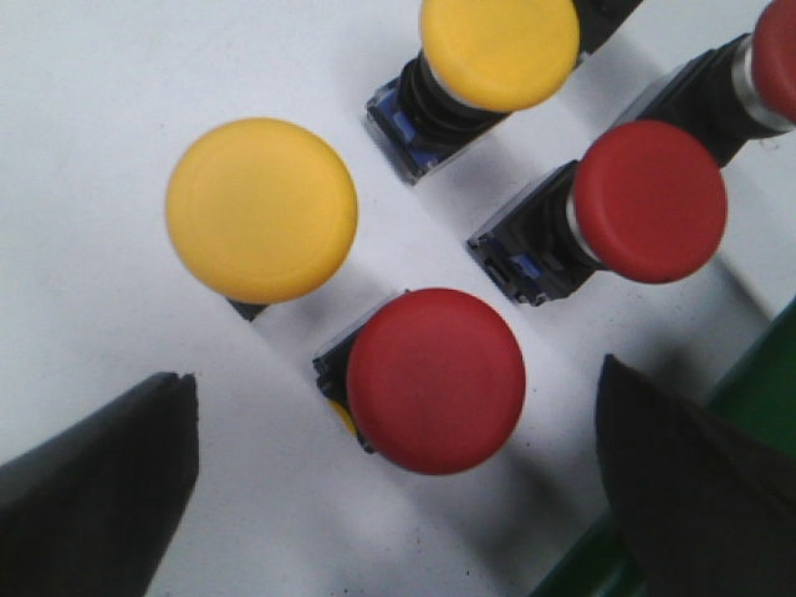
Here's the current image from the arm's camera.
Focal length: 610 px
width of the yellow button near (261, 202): 0.04 m.
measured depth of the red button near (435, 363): 0.13 m.
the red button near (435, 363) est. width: 0.04 m.
